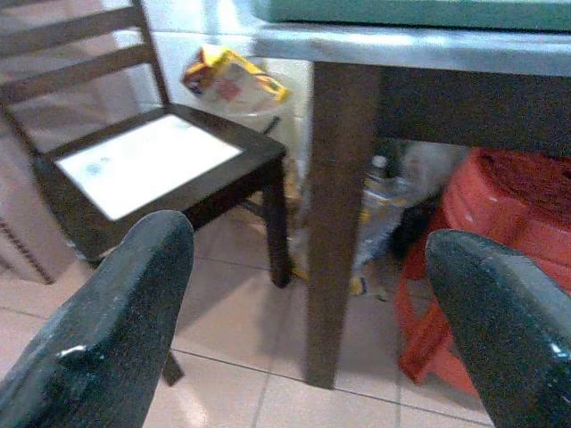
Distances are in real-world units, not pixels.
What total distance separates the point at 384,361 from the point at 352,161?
612mm

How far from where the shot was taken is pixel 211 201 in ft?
1.948

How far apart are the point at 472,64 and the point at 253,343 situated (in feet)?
2.457

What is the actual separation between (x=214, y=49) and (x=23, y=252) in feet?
2.192

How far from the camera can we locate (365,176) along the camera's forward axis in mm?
347

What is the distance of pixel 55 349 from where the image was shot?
0.179 feet

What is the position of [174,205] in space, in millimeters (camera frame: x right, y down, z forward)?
(-180, -10, 568)

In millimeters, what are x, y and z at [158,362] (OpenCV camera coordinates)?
(-28, 33, 78)

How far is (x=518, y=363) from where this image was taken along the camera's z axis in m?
0.065

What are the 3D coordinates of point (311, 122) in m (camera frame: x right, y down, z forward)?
(0.020, -0.080, 0.322)

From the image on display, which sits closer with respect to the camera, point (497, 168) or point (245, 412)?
point (497, 168)

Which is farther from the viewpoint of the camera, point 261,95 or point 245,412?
point 261,95

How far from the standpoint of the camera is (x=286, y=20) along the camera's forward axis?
0.269 meters

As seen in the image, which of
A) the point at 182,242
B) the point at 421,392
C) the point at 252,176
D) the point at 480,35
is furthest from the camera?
the point at 421,392

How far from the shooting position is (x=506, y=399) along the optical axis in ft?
0.227

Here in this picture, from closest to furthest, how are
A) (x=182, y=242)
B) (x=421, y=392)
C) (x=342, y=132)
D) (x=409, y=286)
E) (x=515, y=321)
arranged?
(x=515, y=321)
(x=182, y=242)
(x=342, y=132)
(x=421, y=392)
(x=409, y=286)

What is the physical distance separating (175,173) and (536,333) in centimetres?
63.2

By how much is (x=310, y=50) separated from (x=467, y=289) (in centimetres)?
21.7

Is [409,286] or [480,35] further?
[409,286]

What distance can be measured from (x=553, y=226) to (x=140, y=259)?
52.2 cm

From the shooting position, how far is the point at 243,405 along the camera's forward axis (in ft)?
2.432

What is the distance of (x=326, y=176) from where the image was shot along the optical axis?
0.360 meters

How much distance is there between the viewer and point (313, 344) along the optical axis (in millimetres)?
633
